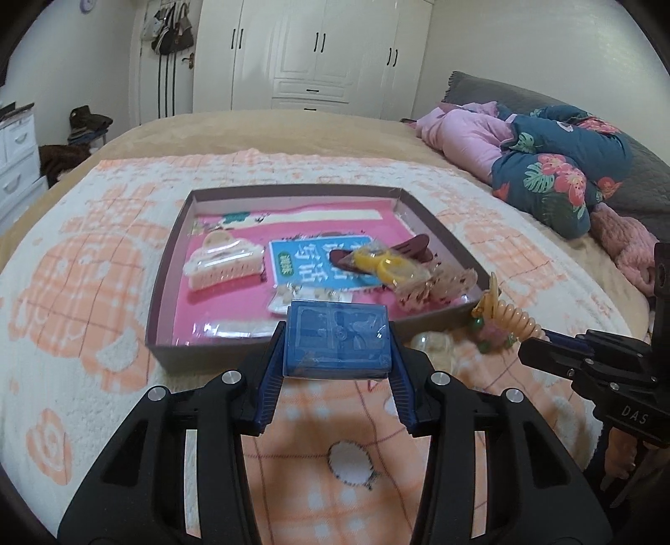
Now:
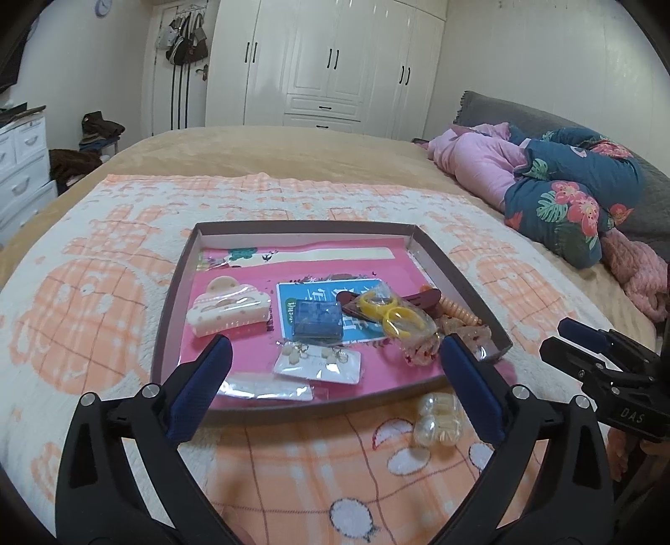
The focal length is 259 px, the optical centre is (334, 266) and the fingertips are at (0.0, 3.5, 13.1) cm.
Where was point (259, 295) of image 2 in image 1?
[253, 246]
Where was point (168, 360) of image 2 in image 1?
[164, 314]
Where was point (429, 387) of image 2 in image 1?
[421, 326]
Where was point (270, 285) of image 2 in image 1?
[263, 243]
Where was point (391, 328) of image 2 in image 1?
[385, 273]
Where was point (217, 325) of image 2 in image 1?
[212, 278]
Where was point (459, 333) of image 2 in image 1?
[446, 278]
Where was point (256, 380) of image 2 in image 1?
[250, 321]
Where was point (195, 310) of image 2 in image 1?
[192, 263]
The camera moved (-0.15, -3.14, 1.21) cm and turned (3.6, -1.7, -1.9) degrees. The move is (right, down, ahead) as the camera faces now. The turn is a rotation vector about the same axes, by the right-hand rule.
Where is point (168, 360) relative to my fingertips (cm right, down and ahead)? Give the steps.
Same point in image 1: (164, 314)
Lens distortion: too large to triangulate
Depth by eye ≈ 15.7 cm
Right of the camera ≈ -12.6 cm
Down from the camera ≈ 7.1 cm
Offset = (right, down, depth) - fingertips = (-12.6, 7.1, 15.7) - (0.0, 3.5, 13.1) = (-12.6, 3.6, 2.6) cm
Between the fingers? no
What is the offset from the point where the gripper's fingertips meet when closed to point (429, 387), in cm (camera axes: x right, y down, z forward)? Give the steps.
Same point in image 1: (421, 326)
Lens distortion: too large to triangulate
Depth by eye ≈ 17.6 cm
Right of the camera ≈ 7.4 cm
Down from the camera ≈ 9.4 cm
Offset = (right, down, depth) - fingertips = (7.4, 9.4, 17.6) - (0.0, 3.5, 13.1) = (7.4, 5.9, 4.5) cm
Between the fingers? no
